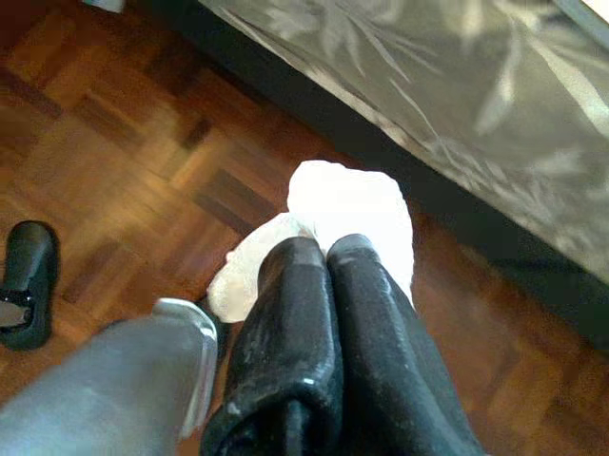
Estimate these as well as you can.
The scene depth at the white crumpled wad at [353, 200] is 112 millimeters.
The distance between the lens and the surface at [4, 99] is 627 millimeters.
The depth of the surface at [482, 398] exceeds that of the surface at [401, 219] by 624 millimeters.
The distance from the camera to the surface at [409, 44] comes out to 346 millimeters.
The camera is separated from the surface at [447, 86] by 360 millimeters.
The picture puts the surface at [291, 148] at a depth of 683 millimeters.
